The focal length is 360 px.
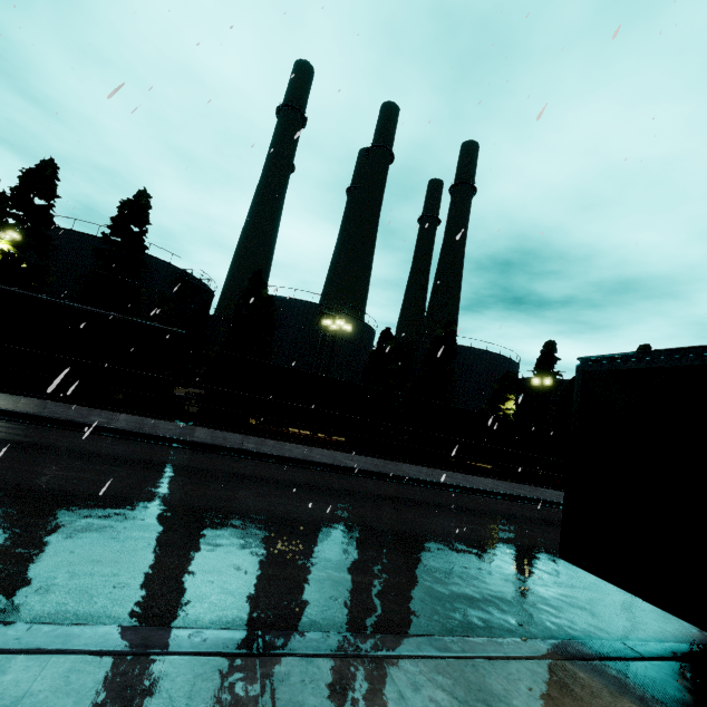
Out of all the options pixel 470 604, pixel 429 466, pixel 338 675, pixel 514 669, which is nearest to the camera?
pixel 338 675

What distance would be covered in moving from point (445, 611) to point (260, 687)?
10.7 ft

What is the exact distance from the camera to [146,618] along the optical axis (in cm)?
359

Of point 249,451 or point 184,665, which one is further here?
point 249,451

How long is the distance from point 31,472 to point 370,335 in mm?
38939

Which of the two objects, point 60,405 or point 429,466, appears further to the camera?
point 429,466

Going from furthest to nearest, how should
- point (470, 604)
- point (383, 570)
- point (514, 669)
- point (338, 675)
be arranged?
point (383, 570), point (470, 604), point (514, 669), point (338, 675)

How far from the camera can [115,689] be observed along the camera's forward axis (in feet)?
7.93

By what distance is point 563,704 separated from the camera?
10.5ft

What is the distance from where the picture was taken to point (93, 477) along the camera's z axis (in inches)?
301

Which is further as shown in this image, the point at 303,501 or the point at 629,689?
the point at 303,501

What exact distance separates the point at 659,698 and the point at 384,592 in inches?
121

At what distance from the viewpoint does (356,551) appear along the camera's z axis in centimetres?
656

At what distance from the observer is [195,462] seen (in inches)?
444

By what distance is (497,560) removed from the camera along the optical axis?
7752 mm

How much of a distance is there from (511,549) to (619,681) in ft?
17.9

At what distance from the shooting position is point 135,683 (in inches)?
98.4

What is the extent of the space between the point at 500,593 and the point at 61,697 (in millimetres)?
6012

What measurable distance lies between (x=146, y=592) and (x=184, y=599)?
0.43 metres

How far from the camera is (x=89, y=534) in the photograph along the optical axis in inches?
200

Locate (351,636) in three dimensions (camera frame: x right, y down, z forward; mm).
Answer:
(-16, 2800, 3507)

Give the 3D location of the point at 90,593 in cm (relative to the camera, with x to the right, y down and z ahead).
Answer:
(-280, 258, 379)

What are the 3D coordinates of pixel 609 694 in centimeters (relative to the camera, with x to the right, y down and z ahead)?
(250, 334, 348)
